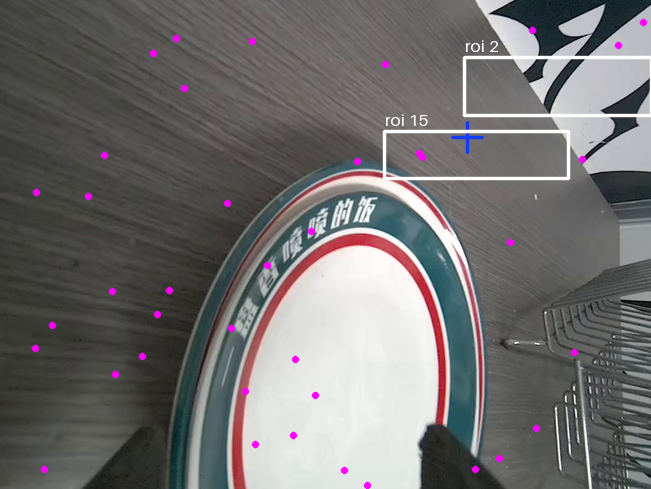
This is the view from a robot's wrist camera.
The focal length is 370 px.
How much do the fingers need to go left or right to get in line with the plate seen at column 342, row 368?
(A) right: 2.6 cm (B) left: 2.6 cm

A

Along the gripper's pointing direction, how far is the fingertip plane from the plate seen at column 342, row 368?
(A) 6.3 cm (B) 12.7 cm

A

